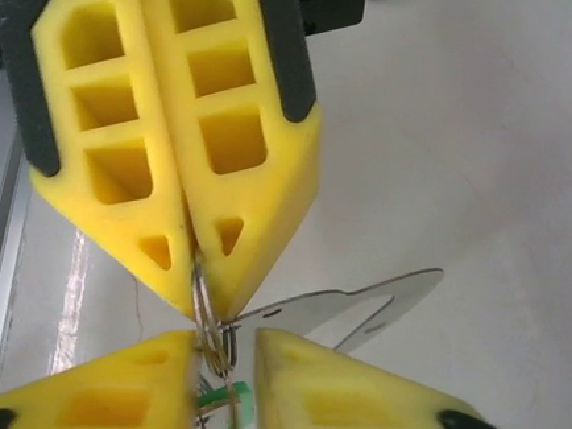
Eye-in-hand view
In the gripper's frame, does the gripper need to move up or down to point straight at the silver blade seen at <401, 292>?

down

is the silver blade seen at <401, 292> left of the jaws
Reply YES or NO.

NO

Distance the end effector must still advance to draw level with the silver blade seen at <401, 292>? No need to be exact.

13 cm

